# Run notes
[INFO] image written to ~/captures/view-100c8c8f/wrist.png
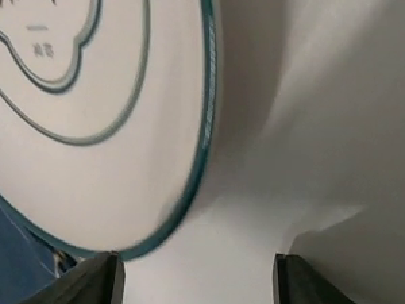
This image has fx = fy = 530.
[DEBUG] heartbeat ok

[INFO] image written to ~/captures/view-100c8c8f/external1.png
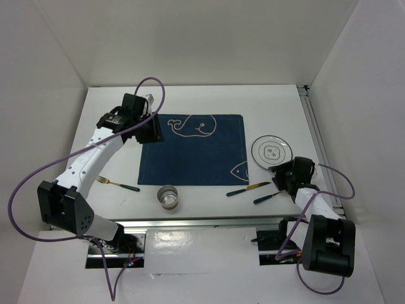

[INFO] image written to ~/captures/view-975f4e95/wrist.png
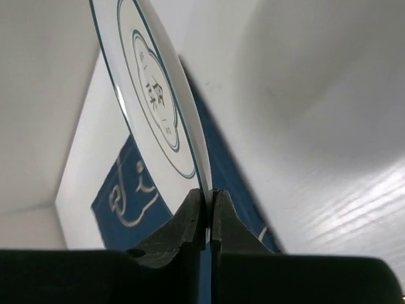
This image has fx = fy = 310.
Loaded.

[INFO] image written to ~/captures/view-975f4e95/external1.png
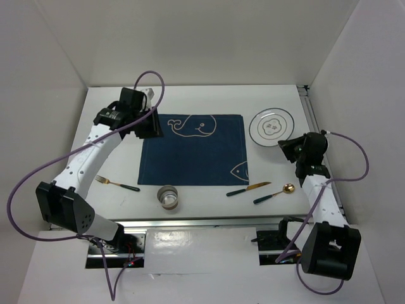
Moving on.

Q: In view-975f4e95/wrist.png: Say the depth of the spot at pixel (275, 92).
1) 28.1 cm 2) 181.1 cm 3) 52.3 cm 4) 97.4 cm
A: 1
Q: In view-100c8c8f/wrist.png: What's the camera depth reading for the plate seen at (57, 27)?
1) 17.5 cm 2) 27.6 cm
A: 1
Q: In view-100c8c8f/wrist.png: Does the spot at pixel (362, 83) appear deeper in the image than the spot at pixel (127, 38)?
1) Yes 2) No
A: 2
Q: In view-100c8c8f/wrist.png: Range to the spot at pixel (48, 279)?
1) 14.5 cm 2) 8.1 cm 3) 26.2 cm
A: 3
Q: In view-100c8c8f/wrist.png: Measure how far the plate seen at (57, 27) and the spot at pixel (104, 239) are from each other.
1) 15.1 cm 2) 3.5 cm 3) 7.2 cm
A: 3
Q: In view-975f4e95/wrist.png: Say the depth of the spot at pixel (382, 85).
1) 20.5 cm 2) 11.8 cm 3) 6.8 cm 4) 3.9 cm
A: 1
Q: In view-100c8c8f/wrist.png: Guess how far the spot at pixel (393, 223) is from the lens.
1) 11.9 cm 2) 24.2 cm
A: 1
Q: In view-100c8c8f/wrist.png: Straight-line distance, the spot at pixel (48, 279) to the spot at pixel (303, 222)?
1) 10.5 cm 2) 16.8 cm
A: 2
